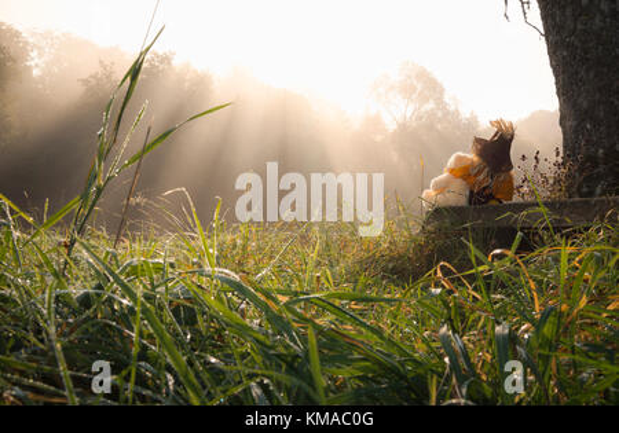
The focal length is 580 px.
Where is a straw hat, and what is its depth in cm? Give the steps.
Pixel: (497, 147)
Edges: (493, 172), (502, 120)
Size in pixels = √((502 − 493)² + (172 − 120)²) = 53 px
Actual size ≈ 21.0 cm
Distance from the camera = focal length × actual size / size in pixels = 580 × 21.0 / 53 = 229.8 cm
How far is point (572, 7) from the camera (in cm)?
191.6
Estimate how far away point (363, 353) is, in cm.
89.3
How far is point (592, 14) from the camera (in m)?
1.888
